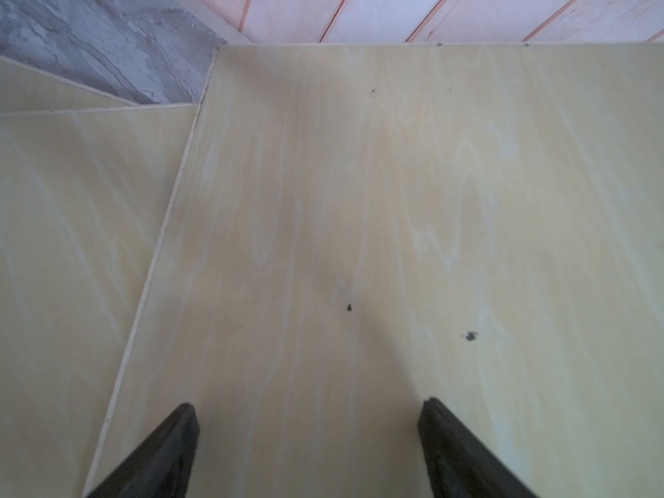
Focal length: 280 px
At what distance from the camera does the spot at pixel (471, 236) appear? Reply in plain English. The distance between the camera and the spot at pixel (471, 236) comes out to 12.2 cm.
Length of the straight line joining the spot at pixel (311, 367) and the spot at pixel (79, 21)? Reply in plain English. The vector from the spot at pixel (311, 367) to the spot at pixel (79, 21) has a length of 26.0 cm.
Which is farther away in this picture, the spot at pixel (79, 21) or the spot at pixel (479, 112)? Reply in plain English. Checking the spot at pixel (79, 21) against the spot at pixel (479, 112), the farther from the camera turns out to be the spot at pixel (79, 21).
